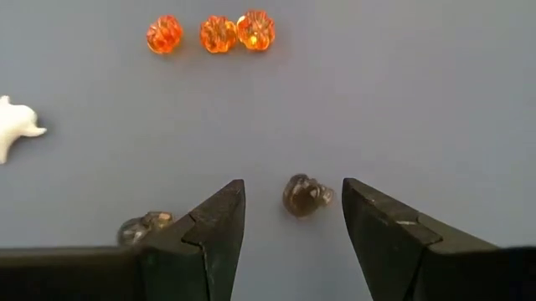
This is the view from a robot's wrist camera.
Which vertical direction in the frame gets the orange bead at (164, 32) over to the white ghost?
down
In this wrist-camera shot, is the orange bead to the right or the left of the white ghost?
right
